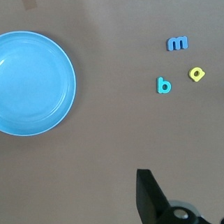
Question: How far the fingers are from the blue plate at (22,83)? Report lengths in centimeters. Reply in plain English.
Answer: The straight-line distance between the gripper tips and the blue plate at (22,83) is 36.8cm.

